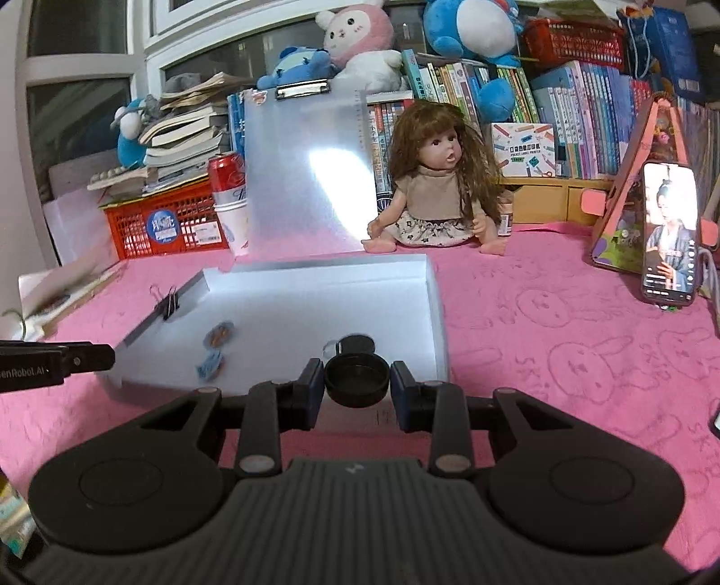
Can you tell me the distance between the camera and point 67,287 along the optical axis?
0.496m

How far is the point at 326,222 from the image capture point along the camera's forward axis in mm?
545

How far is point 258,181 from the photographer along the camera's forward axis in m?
0.551

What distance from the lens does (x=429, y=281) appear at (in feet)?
1.161

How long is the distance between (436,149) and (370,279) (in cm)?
21.7

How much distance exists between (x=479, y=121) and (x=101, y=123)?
0.933 m

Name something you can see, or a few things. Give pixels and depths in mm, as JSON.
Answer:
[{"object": "pink-covered desk", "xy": [563, 342], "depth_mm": 261}, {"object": "round black plastic cap", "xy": [357, 377], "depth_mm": 145}]

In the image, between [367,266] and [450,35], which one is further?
[450,35]

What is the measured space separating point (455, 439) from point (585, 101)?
2.207 ft

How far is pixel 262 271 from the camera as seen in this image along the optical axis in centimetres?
42.1

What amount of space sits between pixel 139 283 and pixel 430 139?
1.816 feet

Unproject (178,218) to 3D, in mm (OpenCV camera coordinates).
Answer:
(-382, -145, 643)

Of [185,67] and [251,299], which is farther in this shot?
[185,67]

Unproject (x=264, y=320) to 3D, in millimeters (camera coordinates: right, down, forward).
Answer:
(-98, 36, 352)

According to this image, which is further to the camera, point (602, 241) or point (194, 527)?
point (602, 241)

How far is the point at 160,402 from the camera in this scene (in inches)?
8.87

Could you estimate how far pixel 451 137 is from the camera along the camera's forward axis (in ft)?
1.475

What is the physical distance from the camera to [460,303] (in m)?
0.349
